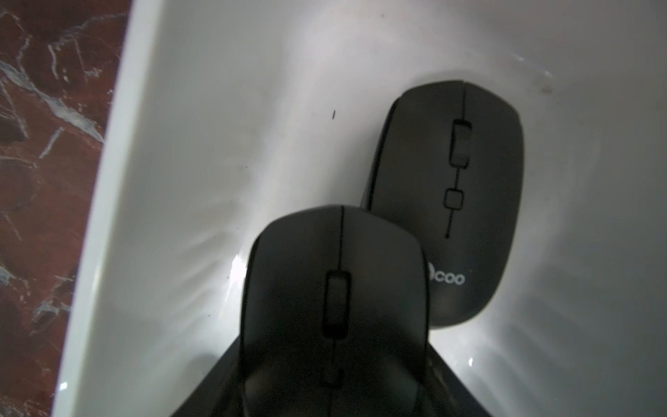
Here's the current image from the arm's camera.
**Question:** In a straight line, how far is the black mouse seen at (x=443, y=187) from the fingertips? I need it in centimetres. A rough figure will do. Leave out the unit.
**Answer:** 7

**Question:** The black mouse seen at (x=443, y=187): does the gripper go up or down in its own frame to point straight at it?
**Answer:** up

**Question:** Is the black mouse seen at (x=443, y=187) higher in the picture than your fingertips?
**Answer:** yes

